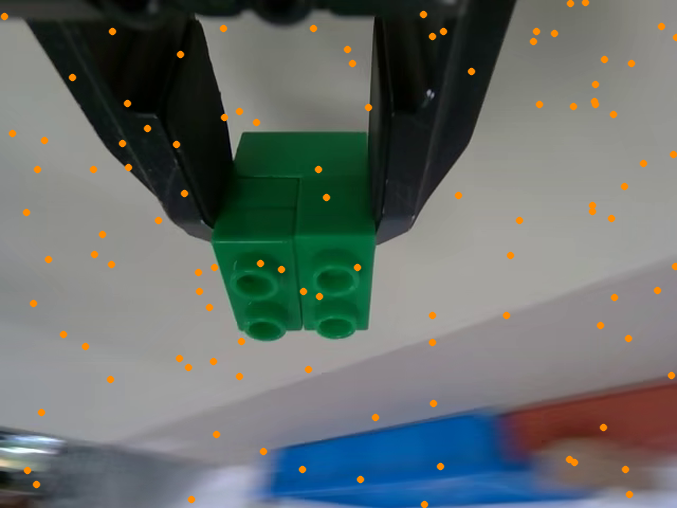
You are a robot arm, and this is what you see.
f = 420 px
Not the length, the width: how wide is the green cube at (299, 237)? Roughly 1.2 inches.
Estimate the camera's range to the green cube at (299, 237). About 3.2 inches.
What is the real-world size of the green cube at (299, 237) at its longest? 1.8 inches end to end.
